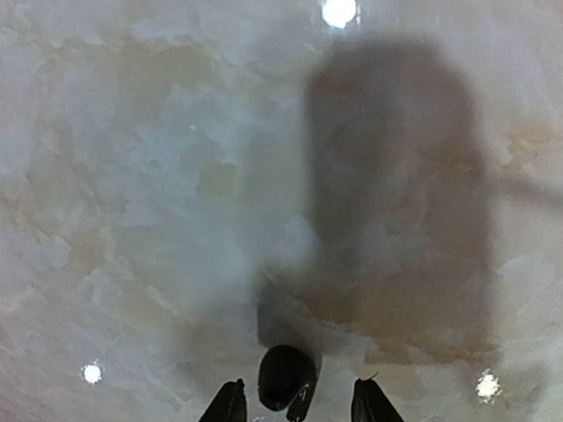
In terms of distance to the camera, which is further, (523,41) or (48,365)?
(48,365)

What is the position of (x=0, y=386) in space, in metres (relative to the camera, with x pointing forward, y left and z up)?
(0.159, 0.146, -0.092)

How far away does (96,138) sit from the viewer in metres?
0.100

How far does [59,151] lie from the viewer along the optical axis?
10.4 centimetres

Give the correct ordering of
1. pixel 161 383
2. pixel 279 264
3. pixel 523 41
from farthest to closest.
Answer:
pixel 161 383, pixel 279 264, pixel 523 41

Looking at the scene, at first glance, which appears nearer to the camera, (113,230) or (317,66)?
(317,66)

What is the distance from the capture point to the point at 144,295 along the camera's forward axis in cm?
11.4

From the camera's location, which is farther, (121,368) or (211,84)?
(121,368)

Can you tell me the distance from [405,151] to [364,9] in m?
0.033

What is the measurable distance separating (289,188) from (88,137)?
0.057m

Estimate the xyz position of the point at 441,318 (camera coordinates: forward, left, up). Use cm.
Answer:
(9.8, -4.2, -2.9)

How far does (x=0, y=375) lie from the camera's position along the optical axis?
155mm

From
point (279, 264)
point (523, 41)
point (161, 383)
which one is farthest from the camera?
point (161, 383)

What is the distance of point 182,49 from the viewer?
8.8 centimetres

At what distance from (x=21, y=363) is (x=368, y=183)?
6.52 inches

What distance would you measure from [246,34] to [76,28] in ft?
0.161

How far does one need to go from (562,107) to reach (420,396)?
0.296ft

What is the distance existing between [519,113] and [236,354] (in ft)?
0.329

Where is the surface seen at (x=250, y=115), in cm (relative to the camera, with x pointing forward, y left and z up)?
(9.0, 0.7, 2.2)

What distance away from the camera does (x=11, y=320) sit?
0.136m

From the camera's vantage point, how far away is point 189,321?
0.114m

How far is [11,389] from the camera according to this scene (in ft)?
0.515

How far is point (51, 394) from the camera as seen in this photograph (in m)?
0.147
